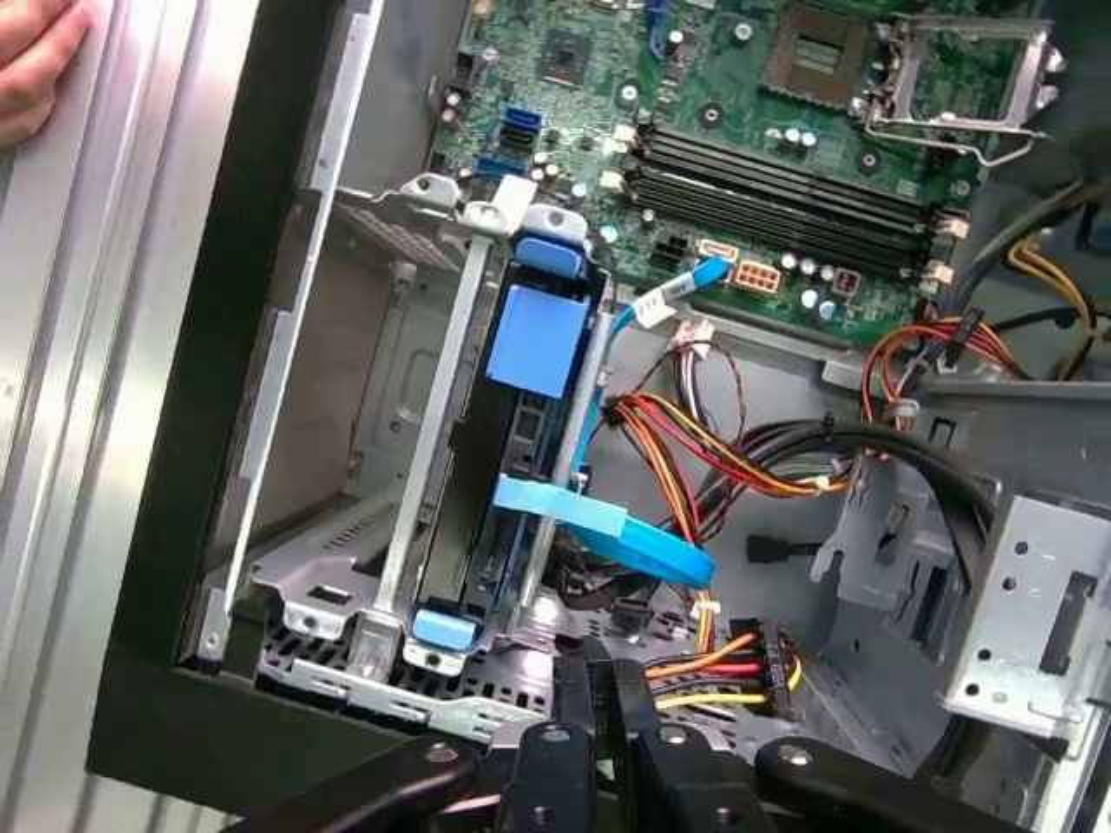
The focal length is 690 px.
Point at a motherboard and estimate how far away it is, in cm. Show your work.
Position in the image: (700, 125)
Edge pixels: (450, 173), (981, 173)
Apparent size = 981 − 450 = 531 px
True size ≈ 24.3 cm
Depth = focal length × true size / apparent size = 690 × 24.3 / 531 = 31.6 cm
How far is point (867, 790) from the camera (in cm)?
9.8
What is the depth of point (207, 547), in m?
0.18
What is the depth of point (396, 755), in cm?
10.3
